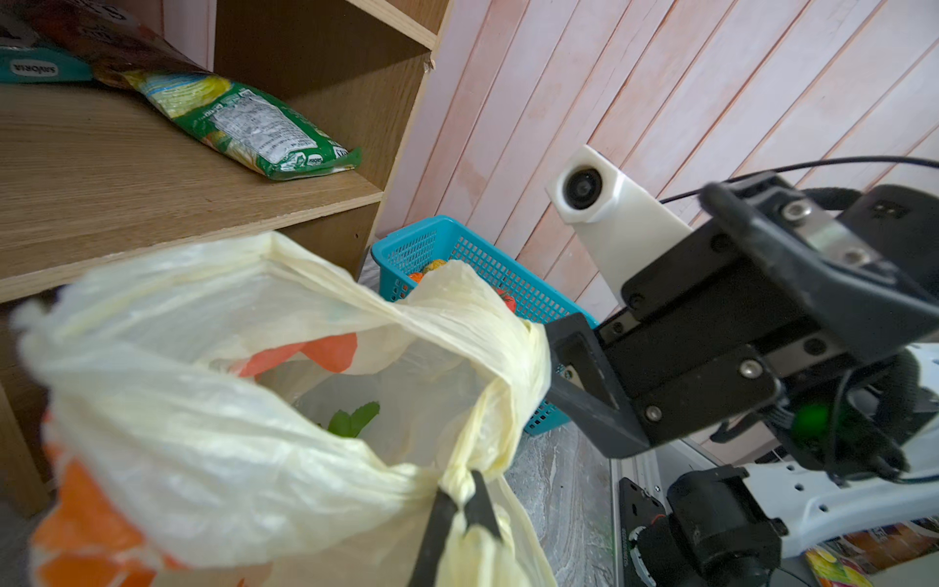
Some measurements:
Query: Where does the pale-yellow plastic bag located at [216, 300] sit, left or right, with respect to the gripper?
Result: left
